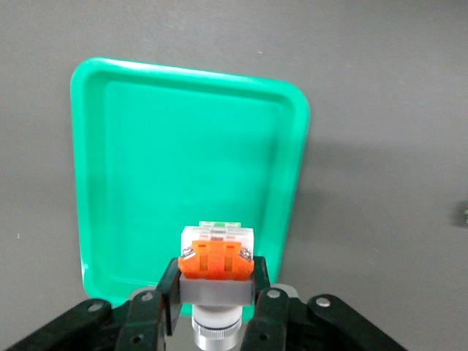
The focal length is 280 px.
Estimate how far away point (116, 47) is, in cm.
32.2
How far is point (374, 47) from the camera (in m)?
0.314
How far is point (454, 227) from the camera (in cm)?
38.4
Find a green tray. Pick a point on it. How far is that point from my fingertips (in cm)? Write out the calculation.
Where the fingertips would meet: pixel (218, 285), depth ~ 16.4 cm
Green tray: pixel (180, 146), depth ~ 35.6 cm
Ahead = object depth - fingertip depth = 35.6 - 16.4 = 19.2 cm
Right of the fingertips ~ -5.9 cm
Down from the fingertips ~ -10.2 cm
Distance = sqrt(ahead**2 + right**2 + down**2) = sqrt(19.2**2 + (-5.9)**2 + (-10.2)**2) = 22.5 cm
